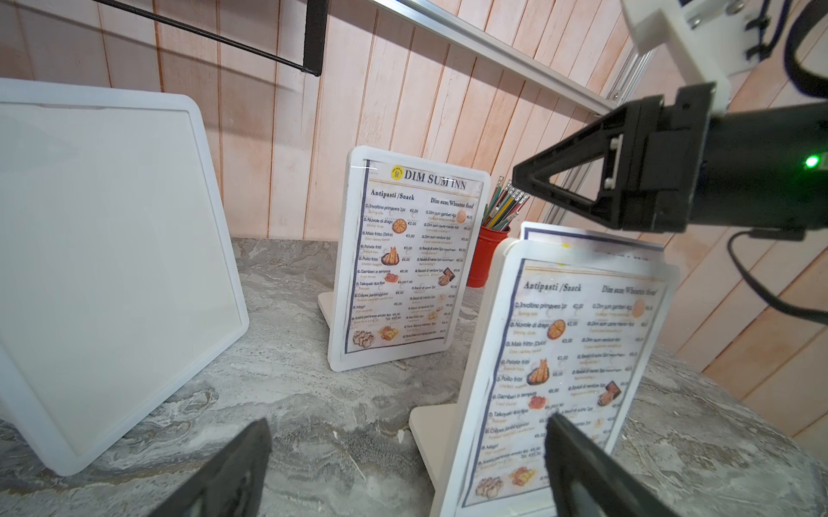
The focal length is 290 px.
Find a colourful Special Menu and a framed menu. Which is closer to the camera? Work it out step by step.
Colourful Special Menu: pixel (582, 315), depth ≈ 19.3 cm
Framed menu: pixel (415, 201), depth ≈ 27.7 cm
Depths: 19.3 < 27.7
Closer: colourful Special Menu
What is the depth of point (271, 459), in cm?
23.2
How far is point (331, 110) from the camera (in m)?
0.478
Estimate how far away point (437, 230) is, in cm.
29.8
